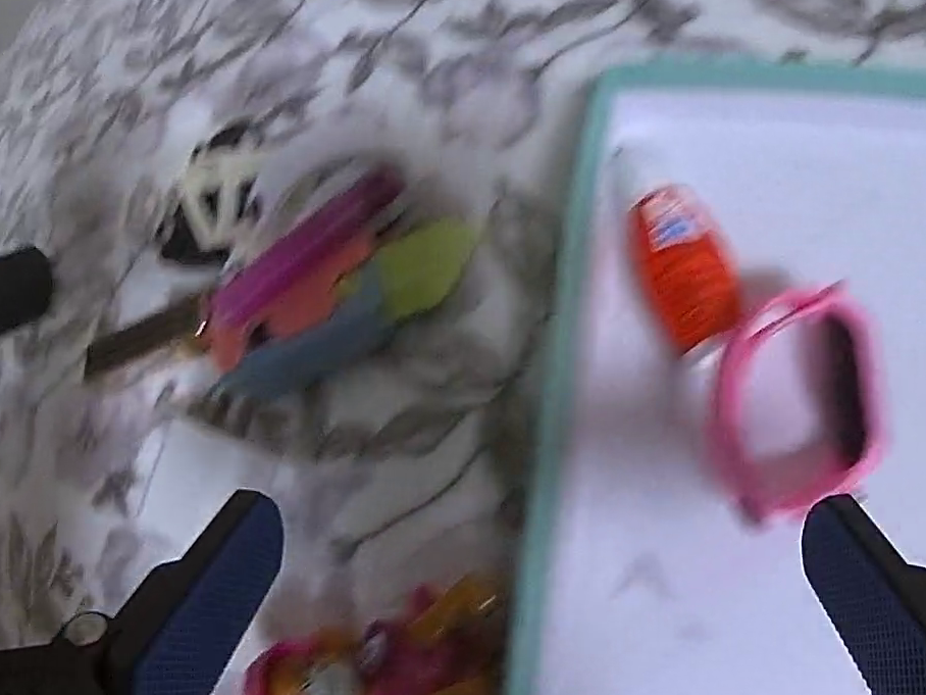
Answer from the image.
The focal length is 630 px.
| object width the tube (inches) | 1.1 |
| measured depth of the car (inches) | 8.3 |
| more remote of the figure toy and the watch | watch |
